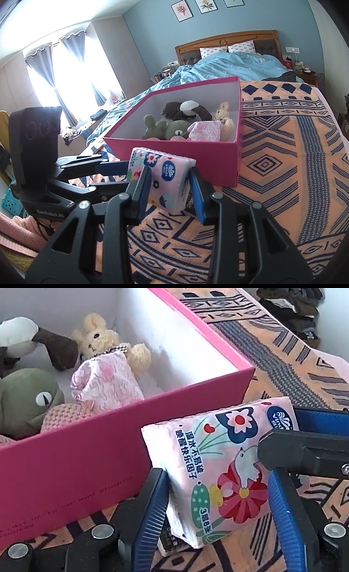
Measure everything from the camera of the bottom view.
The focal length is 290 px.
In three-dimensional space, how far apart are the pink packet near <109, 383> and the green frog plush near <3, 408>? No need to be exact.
9 centimetres.

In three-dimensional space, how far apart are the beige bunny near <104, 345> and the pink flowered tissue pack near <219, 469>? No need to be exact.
23 centimetres.

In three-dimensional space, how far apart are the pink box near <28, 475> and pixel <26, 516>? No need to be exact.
5 centimetres.

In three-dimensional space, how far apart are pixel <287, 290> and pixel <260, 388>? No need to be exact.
132 centimetres.

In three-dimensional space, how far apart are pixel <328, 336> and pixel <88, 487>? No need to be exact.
167 centimetres.

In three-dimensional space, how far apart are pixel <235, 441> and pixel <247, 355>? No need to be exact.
32 centimetres.

